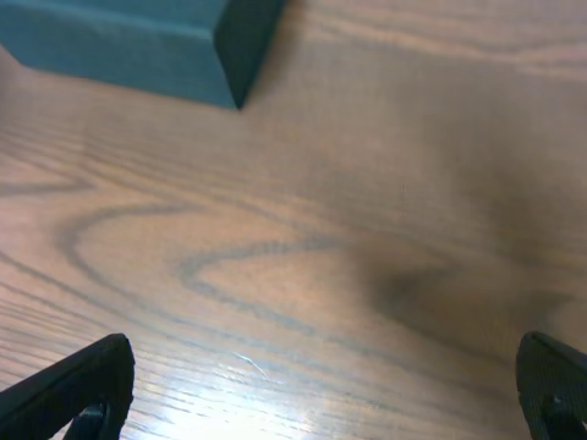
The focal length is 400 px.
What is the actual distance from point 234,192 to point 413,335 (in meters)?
0.162

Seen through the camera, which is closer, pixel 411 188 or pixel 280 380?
pixel 280 380

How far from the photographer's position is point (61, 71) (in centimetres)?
35.0

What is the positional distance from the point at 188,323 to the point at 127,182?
121mm

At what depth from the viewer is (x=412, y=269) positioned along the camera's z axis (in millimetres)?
264

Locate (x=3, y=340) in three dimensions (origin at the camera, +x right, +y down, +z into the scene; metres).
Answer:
(-0.196, 0.082, 0.280)

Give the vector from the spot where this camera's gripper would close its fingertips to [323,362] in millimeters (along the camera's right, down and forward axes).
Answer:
(13, 56, 156)

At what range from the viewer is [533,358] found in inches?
3.26

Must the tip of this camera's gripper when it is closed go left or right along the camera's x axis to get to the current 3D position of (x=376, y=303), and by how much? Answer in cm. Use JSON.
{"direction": "right", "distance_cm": 4.9}

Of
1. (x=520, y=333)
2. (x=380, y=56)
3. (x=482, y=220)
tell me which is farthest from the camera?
(x=380, y=56)

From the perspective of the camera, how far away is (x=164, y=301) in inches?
10.90

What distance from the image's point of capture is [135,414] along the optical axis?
254 millimetres

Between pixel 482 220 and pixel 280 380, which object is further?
pixel 482 220

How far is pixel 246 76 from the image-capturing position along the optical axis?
1.039 feet

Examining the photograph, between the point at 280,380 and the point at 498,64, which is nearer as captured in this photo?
the point at 280,380

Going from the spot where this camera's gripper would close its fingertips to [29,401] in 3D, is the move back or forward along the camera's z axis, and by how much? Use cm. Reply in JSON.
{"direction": "back", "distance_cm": 2.6}

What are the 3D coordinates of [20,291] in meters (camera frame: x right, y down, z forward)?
(-0.192, 0.050, 0.291)

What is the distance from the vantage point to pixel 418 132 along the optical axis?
301 millimetres

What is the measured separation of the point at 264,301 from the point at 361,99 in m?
0.175

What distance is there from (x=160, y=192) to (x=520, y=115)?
28.3cm

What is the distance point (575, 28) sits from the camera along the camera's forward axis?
1.047 ft

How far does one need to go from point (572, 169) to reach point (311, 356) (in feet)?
0.758

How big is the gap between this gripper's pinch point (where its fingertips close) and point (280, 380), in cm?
17.0

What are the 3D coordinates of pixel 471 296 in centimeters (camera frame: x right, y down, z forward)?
(11.7, 5.0, 25.4)

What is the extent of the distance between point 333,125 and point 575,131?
18.5 cm

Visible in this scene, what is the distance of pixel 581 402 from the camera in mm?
67

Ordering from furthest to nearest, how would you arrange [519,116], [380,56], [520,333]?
[380,56], [519,116], [520,333]
